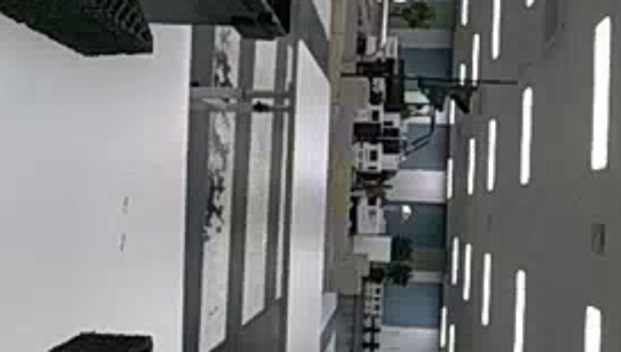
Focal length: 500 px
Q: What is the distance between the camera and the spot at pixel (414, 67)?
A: 37.0 feet
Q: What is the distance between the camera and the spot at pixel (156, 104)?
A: 1.8 feet
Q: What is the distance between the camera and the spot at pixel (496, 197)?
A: 27.0 feet
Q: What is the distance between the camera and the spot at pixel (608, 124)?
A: 13.0 feet
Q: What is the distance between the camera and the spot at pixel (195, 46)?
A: 8.1 feet
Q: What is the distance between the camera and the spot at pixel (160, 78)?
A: 1.8 feet
